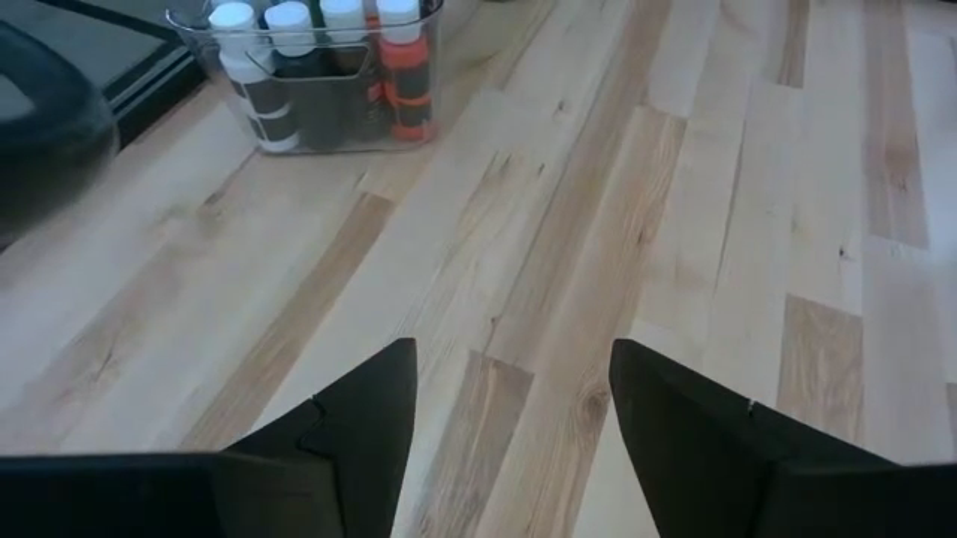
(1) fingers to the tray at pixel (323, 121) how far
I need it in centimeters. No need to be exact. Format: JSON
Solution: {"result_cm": 30}
